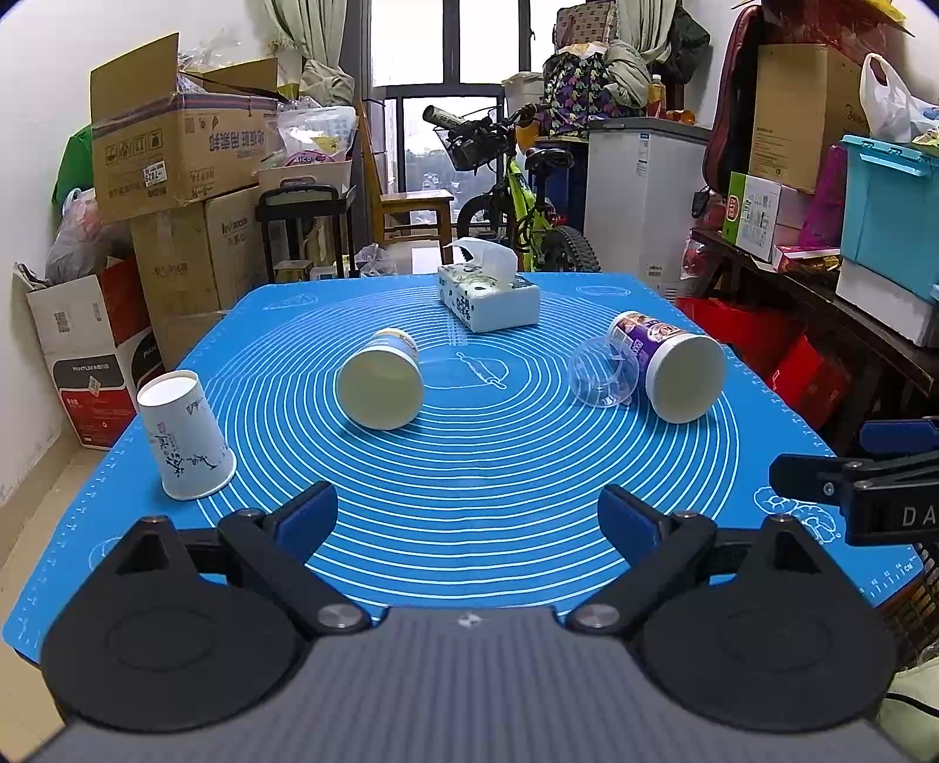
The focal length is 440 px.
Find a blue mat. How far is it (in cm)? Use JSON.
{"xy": [470, 470], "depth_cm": 30.8}
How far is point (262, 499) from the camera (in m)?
0.27
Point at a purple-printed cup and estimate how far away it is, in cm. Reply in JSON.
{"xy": [675, 367], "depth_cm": 32.8}
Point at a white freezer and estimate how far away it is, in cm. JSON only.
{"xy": [643, 200], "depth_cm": 133.0}
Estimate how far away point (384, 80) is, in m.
2.31
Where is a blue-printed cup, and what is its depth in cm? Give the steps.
Location: (383, 380)
Edge pixels: (335, 388), (420, 374)
Size in the image = √((420 − 335)² + (388 − 374)²) = 86 px
Actual size ≈ 6.8 cm
Depth = focal length × actual size ÷ size in the image = 440 × 6.8 ÷ 86 = 34.8 cm
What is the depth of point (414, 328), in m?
0.52
